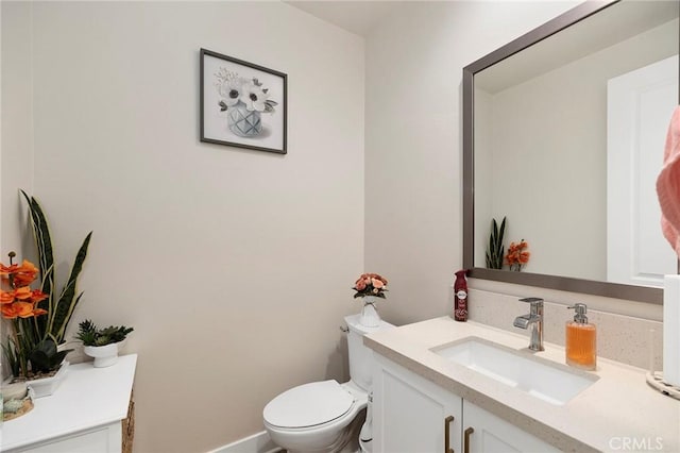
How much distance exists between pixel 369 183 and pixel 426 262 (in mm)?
689

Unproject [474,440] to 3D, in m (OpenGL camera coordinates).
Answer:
(0.35, -0.55, -0.80)

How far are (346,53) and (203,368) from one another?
81.3 inches

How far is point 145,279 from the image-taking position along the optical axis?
4.75 feet

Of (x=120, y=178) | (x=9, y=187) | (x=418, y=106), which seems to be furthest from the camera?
(x=418, y=106)

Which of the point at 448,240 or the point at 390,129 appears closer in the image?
the point at 448,240

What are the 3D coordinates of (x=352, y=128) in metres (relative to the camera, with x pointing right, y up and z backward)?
(0.08, 0.66, -2.09)

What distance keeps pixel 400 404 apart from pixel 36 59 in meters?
1.92

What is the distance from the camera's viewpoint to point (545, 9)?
46.2 inches

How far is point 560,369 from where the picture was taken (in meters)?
0.97

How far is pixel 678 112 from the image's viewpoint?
734mm

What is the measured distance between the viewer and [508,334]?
4.09ft

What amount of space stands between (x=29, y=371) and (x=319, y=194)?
1.47 meters

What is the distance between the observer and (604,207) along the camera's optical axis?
1024 mm

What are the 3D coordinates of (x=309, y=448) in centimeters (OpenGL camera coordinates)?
(-13, -96, -134)

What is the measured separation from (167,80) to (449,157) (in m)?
1.42

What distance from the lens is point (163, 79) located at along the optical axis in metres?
1.49

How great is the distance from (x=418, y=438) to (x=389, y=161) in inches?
55.9

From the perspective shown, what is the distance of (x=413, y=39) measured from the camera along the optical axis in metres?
1.73

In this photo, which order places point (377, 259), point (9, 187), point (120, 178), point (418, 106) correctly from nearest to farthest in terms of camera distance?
point (9, 187), point (120, 178), point (418, 106), point (377, 259)

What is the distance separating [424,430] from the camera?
952 mm

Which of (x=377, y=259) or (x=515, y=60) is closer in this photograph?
(x=515, y=60)

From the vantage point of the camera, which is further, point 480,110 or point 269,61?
point 269,61
